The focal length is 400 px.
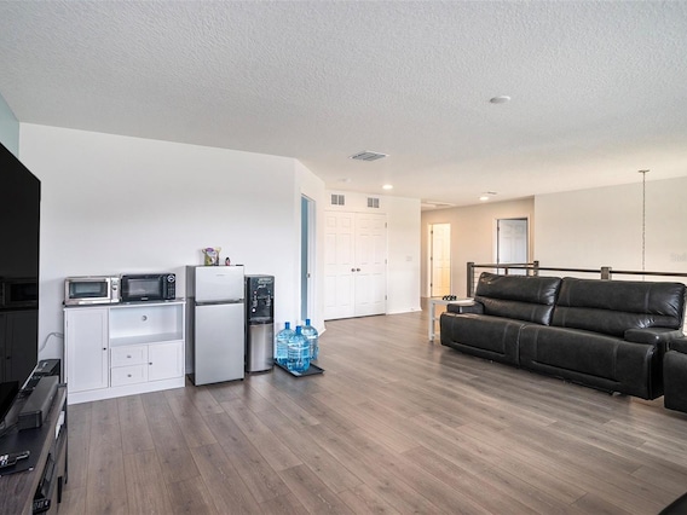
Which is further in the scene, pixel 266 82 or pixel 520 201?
pixel 520 201

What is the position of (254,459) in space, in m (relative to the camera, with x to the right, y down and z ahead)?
(-0.56, 1.28, 2.48)

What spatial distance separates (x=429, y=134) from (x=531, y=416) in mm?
2685

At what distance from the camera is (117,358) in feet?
11.5

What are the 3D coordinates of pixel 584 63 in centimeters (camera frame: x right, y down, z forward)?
(150, -121, 253)

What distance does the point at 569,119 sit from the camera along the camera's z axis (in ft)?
11.7

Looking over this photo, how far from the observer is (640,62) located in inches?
99.4

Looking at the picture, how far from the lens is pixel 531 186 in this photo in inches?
278

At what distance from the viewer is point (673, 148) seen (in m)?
4.58

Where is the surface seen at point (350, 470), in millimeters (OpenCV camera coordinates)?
(37, 1281, 2377)

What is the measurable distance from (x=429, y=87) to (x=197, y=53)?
5.17ft

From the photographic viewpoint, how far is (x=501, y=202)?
29.5ft

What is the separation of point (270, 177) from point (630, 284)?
4042 mm

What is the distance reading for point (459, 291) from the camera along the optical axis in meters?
9.66

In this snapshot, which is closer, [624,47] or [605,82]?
[624,47]

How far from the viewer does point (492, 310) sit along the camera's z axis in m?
5.20

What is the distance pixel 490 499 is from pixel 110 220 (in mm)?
3900

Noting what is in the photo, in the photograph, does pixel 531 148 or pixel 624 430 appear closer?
pixel 624 430

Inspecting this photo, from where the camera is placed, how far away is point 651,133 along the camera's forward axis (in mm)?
4003

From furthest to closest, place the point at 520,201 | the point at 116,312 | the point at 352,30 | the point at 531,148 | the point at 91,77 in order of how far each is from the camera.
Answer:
the point at 520,201, the point at 531,148, the point at 116,312, the point at 91,77, the point at 352,30

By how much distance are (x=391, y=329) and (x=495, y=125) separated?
3859mm

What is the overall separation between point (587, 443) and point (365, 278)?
17.2ft

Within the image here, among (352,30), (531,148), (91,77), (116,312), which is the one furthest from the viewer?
(531,148)
